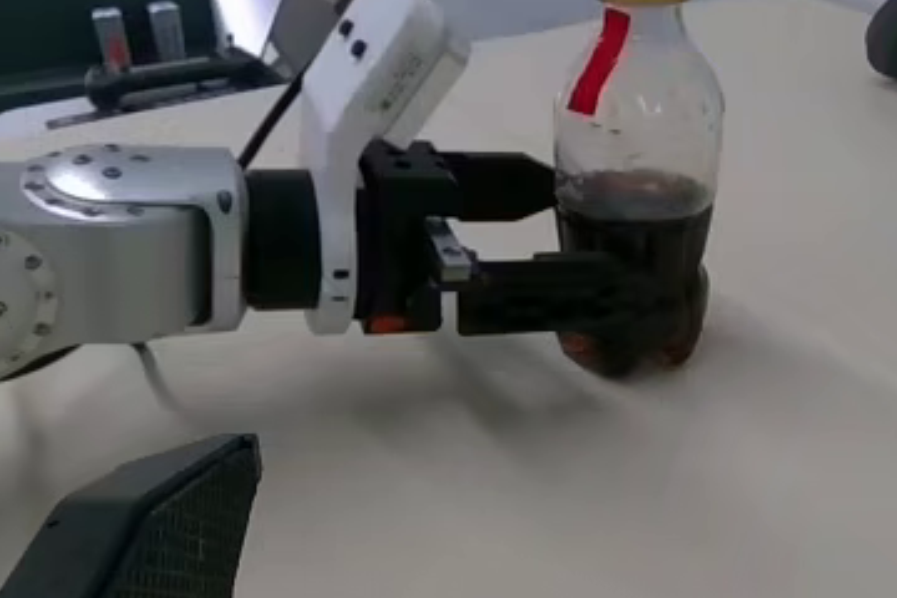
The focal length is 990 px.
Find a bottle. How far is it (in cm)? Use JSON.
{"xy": [639, 123], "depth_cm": 32.7}
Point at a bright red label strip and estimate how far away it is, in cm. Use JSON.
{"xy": [616, 23], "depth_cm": 32.2}
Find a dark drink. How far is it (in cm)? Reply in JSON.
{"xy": [649, 220], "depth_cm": 34.0}
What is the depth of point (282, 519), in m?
0.323
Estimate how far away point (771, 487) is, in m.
0.324
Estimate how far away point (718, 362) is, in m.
0.383
